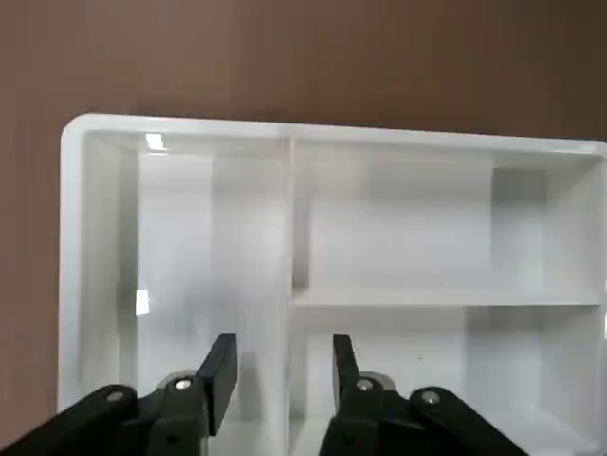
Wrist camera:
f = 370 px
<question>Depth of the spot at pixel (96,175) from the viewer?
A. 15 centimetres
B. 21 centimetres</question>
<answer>A. 15 centimetres</answer>
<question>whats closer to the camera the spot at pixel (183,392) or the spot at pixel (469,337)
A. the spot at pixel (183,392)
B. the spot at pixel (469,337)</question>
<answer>A. the spot at pixel (183,392)</answer>
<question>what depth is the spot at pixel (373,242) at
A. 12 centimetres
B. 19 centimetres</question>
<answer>B. 19 centimetres</answer>
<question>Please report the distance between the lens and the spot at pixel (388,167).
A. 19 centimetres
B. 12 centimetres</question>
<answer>A. 19 centimetres</answer>
